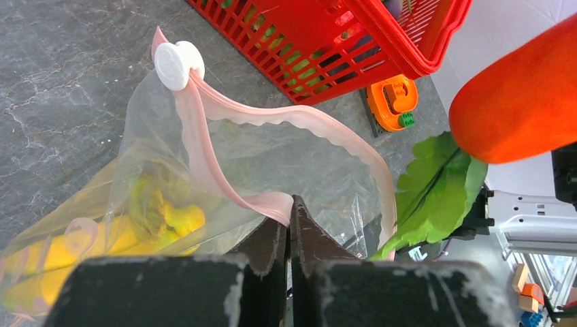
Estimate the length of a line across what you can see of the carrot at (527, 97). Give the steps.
Physical span ≈ 4.3 cm
Edge pixels: (503, 57), (558, 147)
Span in the image = √((558 − 503)² + (147 − 57)²) = 105 px
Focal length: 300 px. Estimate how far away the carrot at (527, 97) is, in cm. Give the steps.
Distance from the camera = focal length × physical span ÷ span in the image = 300 × 4.3 ÷ 105 = 12.3 cm
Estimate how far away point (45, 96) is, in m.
0.32
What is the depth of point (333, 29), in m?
0.32
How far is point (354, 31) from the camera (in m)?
0.32
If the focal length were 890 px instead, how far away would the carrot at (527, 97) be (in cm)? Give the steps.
Distance from the camera = focal length × physical span ÷ span in the image = 890 × 4.3 ÷ 105 = 36.4 cm
